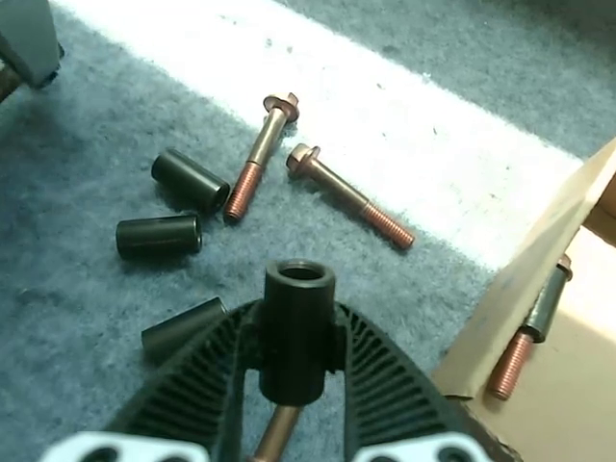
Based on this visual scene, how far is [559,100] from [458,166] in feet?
0.294

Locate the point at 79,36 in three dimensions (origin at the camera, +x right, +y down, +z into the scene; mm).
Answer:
(-136, -111, 247)

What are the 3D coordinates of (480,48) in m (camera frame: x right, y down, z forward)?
(0.104, -0.118, 0.281)

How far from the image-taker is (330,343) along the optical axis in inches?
4.72

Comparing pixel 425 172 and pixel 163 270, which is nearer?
pixel 163 270

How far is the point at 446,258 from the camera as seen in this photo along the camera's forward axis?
8.59 inches

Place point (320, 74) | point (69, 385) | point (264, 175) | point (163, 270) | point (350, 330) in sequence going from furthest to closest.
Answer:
point (320, 74)
point (264, 175)
point (163, 270)
point (69, 385)
point (350, 330)

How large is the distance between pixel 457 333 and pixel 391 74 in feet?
0.511

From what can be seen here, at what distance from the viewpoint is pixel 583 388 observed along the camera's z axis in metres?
0.198

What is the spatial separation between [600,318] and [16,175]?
29.1 centimetres

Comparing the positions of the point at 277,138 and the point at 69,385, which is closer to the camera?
the point at 69,385

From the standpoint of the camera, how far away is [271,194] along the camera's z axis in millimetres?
221

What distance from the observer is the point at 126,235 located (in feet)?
0.622

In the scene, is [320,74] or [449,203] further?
[320,74]

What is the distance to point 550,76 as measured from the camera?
27.8cm

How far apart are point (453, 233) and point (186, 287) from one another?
135mm

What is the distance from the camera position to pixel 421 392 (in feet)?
0.295

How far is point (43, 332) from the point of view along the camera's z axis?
18.3 centimetres

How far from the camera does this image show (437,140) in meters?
0.247

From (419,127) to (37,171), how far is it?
200mm

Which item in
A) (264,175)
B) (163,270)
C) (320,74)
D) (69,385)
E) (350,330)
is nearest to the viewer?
(350,330)

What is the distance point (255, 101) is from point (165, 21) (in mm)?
78

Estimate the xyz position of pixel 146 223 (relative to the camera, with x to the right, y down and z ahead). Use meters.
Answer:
(-0.076, -0.003, 0.193)
